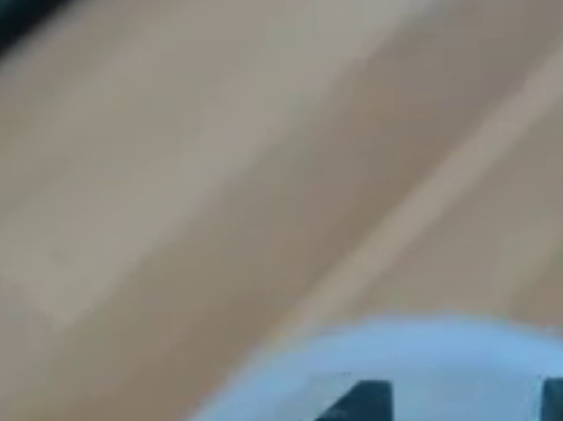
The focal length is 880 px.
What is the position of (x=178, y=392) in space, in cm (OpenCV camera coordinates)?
(-2.9, 5.2, 25.0)

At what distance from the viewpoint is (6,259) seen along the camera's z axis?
28.1cm

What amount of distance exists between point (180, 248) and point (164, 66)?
0.073m

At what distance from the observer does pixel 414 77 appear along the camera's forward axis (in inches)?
11.72

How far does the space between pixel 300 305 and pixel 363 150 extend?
0.058 metres

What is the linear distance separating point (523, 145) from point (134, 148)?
0.416 ft

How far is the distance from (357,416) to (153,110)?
0.227 m

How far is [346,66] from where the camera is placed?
30.4 cm

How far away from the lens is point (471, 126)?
28.4 centimetres

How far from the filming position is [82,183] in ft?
0.960

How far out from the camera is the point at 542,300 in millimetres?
250

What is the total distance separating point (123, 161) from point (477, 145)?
0.115 m

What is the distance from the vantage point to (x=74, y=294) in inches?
10.69

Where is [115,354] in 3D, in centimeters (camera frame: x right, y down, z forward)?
(-4.8, 4.2, 25.9)

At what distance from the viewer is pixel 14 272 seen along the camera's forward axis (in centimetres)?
27.9

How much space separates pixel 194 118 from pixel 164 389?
0.095 meters

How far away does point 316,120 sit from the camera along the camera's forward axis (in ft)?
0.963

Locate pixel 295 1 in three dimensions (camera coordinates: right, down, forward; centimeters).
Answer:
(0.6, -7.5, 32.2)
